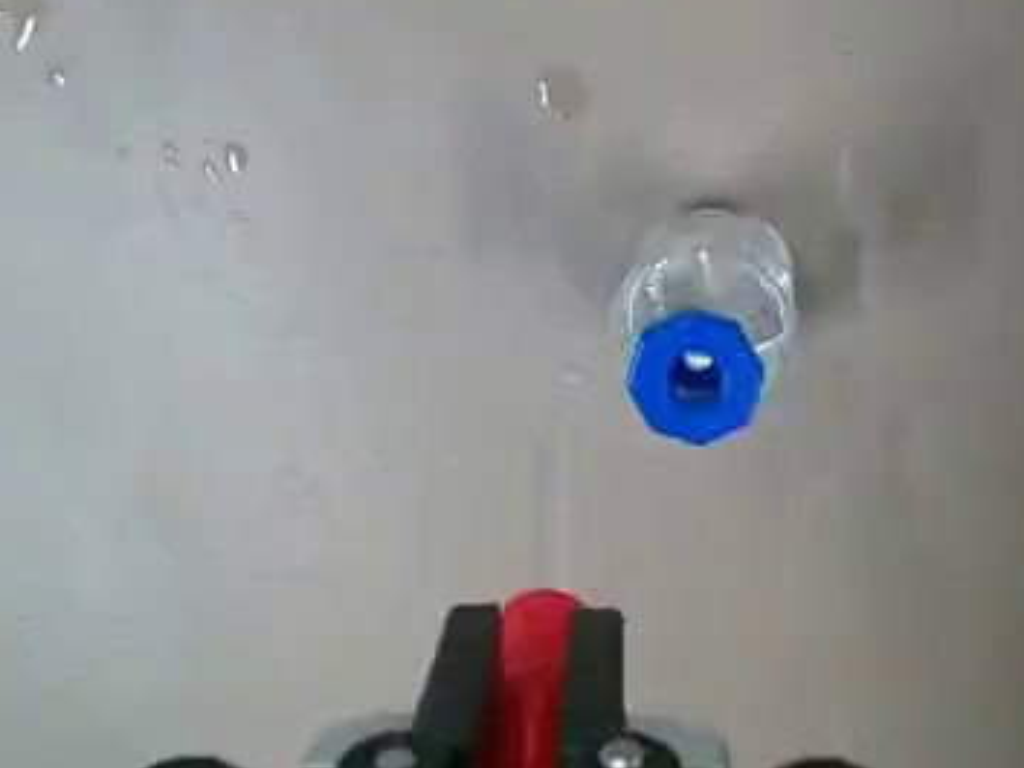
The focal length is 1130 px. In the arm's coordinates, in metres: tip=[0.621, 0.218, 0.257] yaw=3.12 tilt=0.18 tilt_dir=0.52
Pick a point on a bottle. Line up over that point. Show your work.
Bottle: pixel (691, 334)
Spot straight below the gripper: (657, 363)
Gap right in the image ≈ 0.009 m
Gap up in the image ≈ 0.007 m
Image right, in the arm's axes = (cos(yaw), sin(yaw)) = (cos(3.12), sin(3.12)) = (-1.000, 0.022)
Image up, in the arm's axes = (-sin(yaw), cos(yaw)) = (-0.022, -1.000)
Move = gap right × image right + gap up × image up = 0.009 × (-1.000, 0.022) + 0.007 × (-0.022, -1.000) = (-0.009, -0.007) m
Goal = tip + move = (0.621, 0.218) + (-0.009, -0.007) = (0.612, 0.211) m
Length of the move = √((-0.009)² + (-0.007)²) = 0.011 m
Lined up before the move (within 0.02 m)? 0.011 < 0.02, so yes
